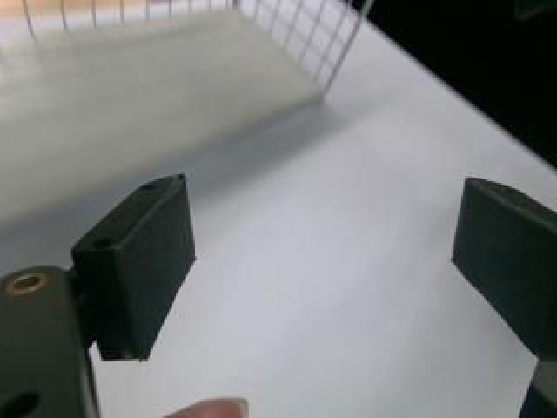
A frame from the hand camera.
Prompt: At what distance from the camera does point x=345, y=49 appear (metres)? No need to be exact. Return JSON.
Response: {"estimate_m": 0.36}

Prompt: What's the camera's distance to point x=322, y=131 (metres)? No need to be exact. Return JSON.
Response: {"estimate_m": 0.38}

Prompt: Tell me how far into the scene point x=152, y=229 sits, measured from the camera. Report lengths in metres. No need to be exact. Return JSON.
Response: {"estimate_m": 0.09}

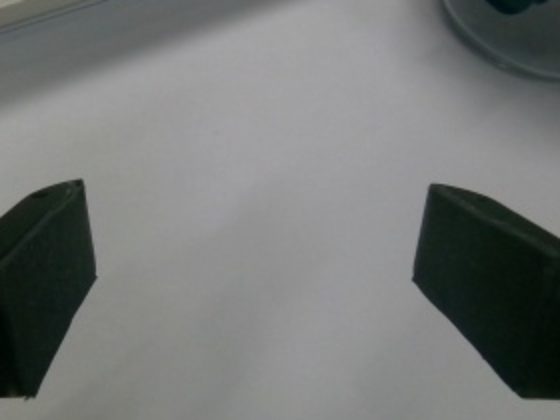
Prompt: At what distance from the camera does point x=441, y=351 appear (metres)? No need to be exact. Return JSON.
Response: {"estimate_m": 0.18}

Prompt: What's the camera's distance to point x=367, y=169 (metres)? No need to be exact. Return JSON.
Response: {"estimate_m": 0.22}

Prompt: Tell me how far into the scene point x=305, y=219 sits, measured from the camera. Report lengths in metres. No need to be exact. Return JSON.
Response: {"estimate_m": 0.20}

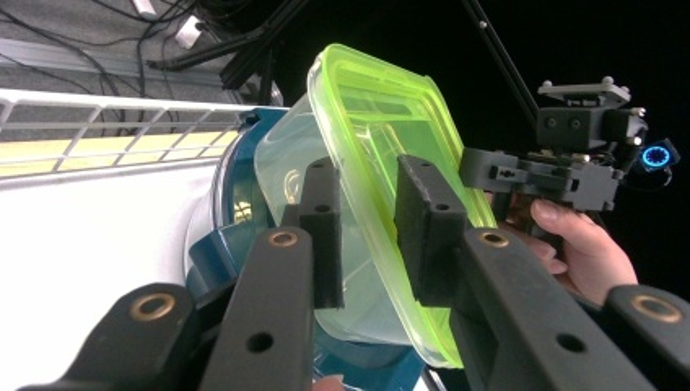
Prompt: At what distance from the camera does point x=249, y=39 appear (metres)? No need to be exact. Return JSON.
Response: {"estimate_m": 1.37}

Prompt: What's the camera's distance to point x=236, y=326 (metres)? No need to be exact. Return JSON.
Response: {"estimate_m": 0.05}

Prompt: Tell me how far into the scene point x=329, y=204 sits, measured from the camera. Report lengths in metres. No need to be exact. Return JSON.
Response: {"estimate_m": 0.08}

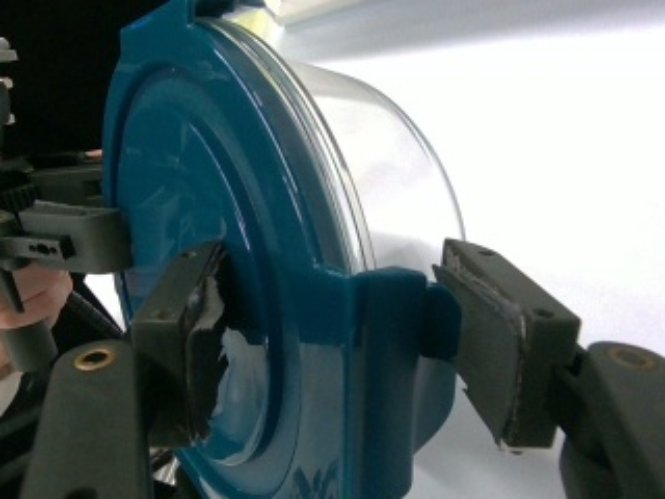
Prompt: At what distance from the camera does point x=456, y=102 appear (metres)? No need to be exact. Return JSON.
Response: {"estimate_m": 0.24}

Prompt: What's the camera's distance to point x=352, y=240 (metres)? No need to be exact. Return JSON.
Response: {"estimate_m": 0.08}

Prompt: Tell me how far into the scene point x=383, y=281 sits, measured from the camera. Report lengths in metres. No need to be exact. Return JSON.
Response: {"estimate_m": 0.07}

